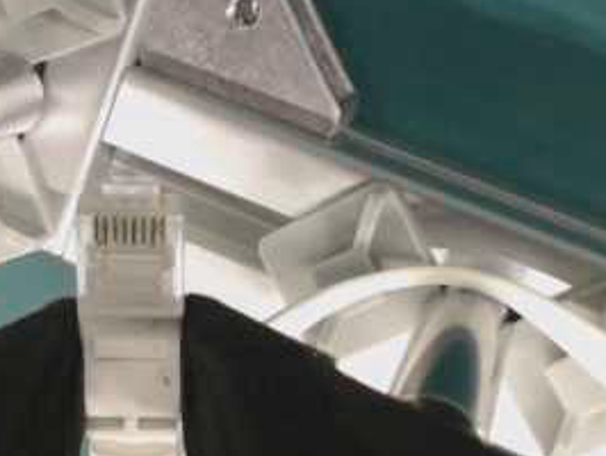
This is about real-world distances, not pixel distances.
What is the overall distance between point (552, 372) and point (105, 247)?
69 millimetres

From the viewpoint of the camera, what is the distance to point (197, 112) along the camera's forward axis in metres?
0.204

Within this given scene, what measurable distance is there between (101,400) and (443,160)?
8.8cm

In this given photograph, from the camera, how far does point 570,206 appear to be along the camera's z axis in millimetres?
227

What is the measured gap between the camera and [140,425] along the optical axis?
157 mm

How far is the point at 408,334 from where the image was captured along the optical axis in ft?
0.647

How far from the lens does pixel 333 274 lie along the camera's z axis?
0.649 ft

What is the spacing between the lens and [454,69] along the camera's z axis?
0.743 ft

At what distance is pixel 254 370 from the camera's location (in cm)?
11.9

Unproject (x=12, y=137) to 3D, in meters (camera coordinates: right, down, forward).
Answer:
(-0.040, -0.013, 0.205)

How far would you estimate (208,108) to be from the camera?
0.204 m

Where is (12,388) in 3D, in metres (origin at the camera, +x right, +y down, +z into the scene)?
(-0.022, 0.012, 0.113)

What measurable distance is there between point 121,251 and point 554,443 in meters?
0.072

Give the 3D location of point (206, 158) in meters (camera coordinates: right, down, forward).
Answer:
(-0.013, -0.010, 0.207)

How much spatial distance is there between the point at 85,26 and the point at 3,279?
0.063 meters

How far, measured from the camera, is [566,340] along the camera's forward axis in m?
0.194
